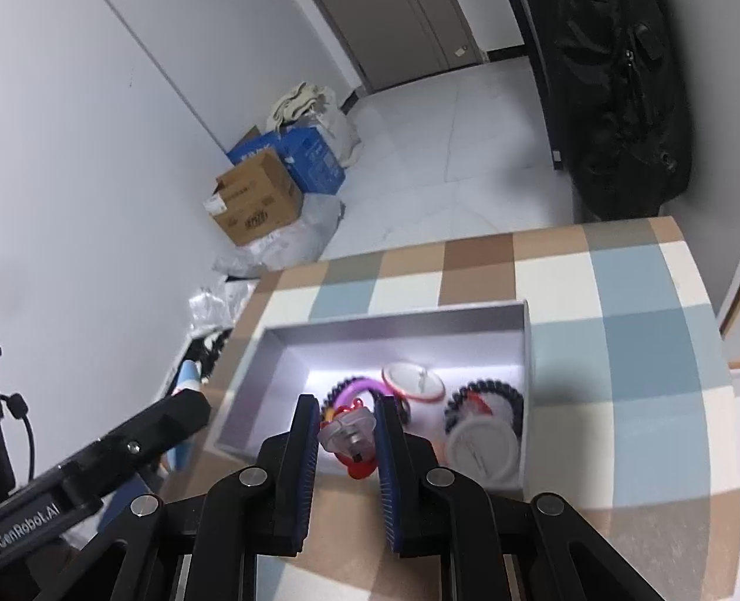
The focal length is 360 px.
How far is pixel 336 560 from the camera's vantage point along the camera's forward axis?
7.15 inches

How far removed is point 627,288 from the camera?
0.213 metres

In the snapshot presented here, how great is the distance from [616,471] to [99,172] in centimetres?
124.8

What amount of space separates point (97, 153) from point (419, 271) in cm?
107.0

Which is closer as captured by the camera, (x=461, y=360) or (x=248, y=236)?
(x=461, y=360)

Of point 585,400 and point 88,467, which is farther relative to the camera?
point 585,400

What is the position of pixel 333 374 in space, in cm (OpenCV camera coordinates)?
(-2.9, 5.9, 28.3)

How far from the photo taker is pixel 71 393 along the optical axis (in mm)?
712

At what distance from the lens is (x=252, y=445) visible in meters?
0.229

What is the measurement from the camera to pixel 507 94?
1476 millimetres

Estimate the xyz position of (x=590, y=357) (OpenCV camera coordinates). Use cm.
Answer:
(14.2, 3.5, 19.9)

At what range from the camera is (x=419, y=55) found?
6.581ft

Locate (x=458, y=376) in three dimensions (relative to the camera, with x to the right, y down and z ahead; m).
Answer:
(0.060, 0.051, 0.234)

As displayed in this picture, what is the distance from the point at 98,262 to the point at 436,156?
1237mm

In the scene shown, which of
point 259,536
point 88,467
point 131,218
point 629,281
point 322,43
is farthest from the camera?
point 322,43

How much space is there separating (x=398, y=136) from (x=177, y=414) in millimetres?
1696

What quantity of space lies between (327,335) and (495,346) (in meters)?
0.112

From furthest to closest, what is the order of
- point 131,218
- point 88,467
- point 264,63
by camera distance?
point 264,63 → point 131,218 → point 88,467

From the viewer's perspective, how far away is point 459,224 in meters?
1.019

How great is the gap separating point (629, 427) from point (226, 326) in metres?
1.096

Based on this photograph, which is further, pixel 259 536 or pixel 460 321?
pixel 460 321

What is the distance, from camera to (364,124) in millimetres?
1921

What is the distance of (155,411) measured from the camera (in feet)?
0.401
